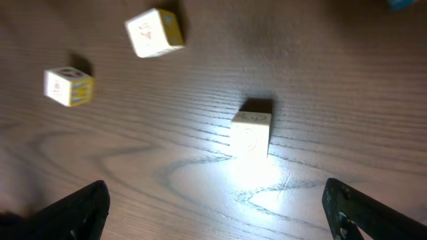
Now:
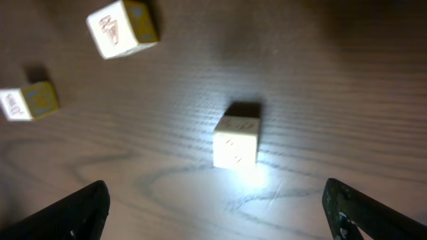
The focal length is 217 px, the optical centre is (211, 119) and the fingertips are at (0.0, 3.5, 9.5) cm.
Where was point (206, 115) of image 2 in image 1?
[223, 110]
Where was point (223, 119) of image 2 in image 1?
[238, 113]
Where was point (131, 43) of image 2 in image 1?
[163, 45]
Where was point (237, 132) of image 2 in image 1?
[251, 123]
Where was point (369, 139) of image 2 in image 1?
[371, 133]
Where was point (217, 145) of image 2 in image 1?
[233, 136]
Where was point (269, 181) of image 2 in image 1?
[279, 172]
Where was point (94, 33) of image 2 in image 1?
[131, 36]
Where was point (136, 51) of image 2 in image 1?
[166, 52]
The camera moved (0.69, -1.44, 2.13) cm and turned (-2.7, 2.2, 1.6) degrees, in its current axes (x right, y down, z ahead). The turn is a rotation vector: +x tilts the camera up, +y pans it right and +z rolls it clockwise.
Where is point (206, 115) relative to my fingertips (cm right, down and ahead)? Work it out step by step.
Match in image 1: (223, 110)
Lens distortion: small
With the camera's turn undone = (223, 110) rotated by (2.7, -2.2, -1.6) degrees = (214, 100)
Disparity in y = 100 - 115 = -15 px
Pixels from centre = 100 - 119 = -19 px
Depth = (focal length × move down - pixels from centre × move ahead) / disparity = (217 × (-1.44) - (-19) × 2.13) / (-15) = (-312.48 - (-40.47)) / (-15) = -272.01 / (-15) = 18.1 cm
Right of the camera = (x - centre x) × depth / focal length = (206 - 211) × 18.1 / 217 = -0.4 cm
Down from the camera = (y - centre y) × depth / focal length = (115 - 119) × 18.1 / 217 = -0.3 cm
Offset = (right, down, depth) - fingertips = (-0.4, -0.3, 18.1) - (0.0, 3.5, 9.5) = (-0.4, -3.8, 8.6) cm
Between the fingers? no
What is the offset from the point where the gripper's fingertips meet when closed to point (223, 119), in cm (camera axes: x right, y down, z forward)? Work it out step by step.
Match in image 1: (238, 113)
Lens distortion: small
With the camera's turn undone = (238, 113) rotated by (2.7, -2.2, -1.6) degrees = (229, 102)
Disparity in y = 102 - 119 = -17 px
Pixels from centre = 102 - 119 = -17 px
Depth = (focal length × move down - pixels from centre × move ahead) / disparity = (217 × (-1.44) - (-17) × 2.13) / (-17) = (-312.48 - (-36.21)) / (-17) = -276.27 / (-17) = 16.3 cm
Right of the camera = (x - centre x) × depth / focal length = (223 - 211) × 16.3 / 217 = 0.9 cm
Down from the camera = (y - centre y) × depth / focal length = (119 - 119) × 16.3 / 217 = 0.0 cm
Offset = (right, down, depth) - fingertips = (0.9, 0.0, 16.3) - (0.0, 3.5, 9.5) = (0.9, -3.5, 6.8) cm
Between the fingers? no
